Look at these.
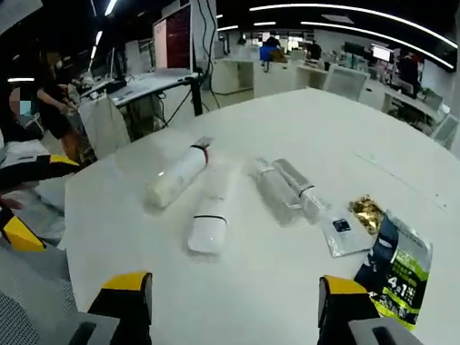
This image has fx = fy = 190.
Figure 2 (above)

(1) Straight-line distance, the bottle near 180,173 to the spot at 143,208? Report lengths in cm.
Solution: 8.2 cm
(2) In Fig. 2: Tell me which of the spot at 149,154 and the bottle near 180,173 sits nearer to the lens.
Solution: the bottle near 180,173
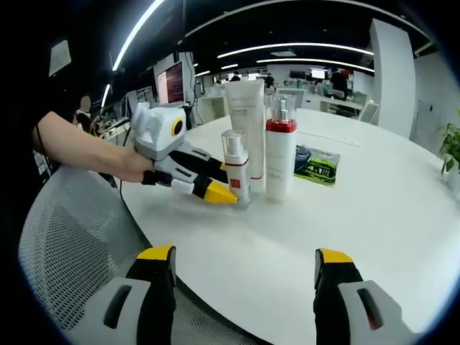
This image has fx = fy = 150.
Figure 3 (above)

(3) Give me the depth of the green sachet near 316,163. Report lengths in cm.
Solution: 32.8 cm
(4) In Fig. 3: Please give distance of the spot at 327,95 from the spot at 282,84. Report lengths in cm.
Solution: 308.0 cm
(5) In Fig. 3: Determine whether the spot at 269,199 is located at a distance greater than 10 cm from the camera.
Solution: yes
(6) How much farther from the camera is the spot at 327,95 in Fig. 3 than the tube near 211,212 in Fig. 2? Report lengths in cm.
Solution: 214.2 cm
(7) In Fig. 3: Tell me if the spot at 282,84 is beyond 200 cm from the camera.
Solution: yes
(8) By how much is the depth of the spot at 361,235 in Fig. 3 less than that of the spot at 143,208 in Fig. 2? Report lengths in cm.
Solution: 11.5 cm
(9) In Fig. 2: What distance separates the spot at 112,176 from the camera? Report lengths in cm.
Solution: 35.6 cm
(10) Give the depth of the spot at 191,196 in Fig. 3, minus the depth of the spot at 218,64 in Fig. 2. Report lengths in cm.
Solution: -304.5 cm
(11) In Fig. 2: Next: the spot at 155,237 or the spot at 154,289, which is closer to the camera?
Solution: the spot at 154,289
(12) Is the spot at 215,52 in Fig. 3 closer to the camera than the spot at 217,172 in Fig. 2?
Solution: no
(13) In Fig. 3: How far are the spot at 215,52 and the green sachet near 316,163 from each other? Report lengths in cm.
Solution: 579.9 cm
